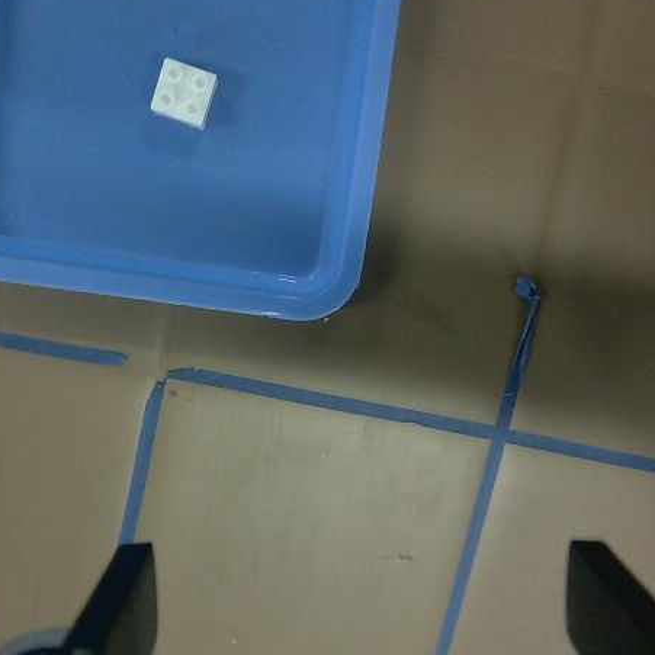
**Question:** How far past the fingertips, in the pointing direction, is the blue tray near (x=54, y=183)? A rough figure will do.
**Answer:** Approx. 0.28 meters.

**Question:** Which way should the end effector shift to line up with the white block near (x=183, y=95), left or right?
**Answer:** Left.

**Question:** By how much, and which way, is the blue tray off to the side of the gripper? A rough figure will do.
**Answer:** Left 0.18 meters.

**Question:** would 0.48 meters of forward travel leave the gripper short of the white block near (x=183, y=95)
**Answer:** No.

